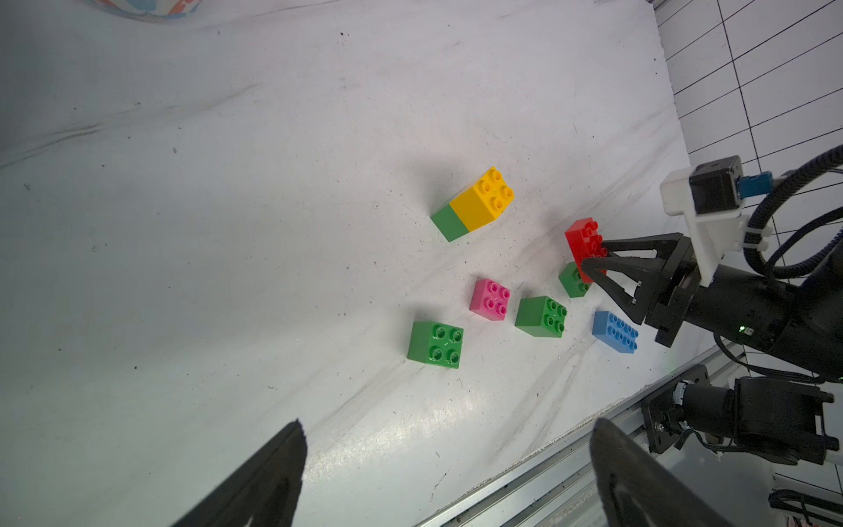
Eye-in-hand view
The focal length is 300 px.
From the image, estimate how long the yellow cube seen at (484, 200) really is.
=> 4.7 centimetres
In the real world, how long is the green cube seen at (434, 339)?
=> 4.4 centimetres
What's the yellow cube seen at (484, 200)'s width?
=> 3.2 centimetres
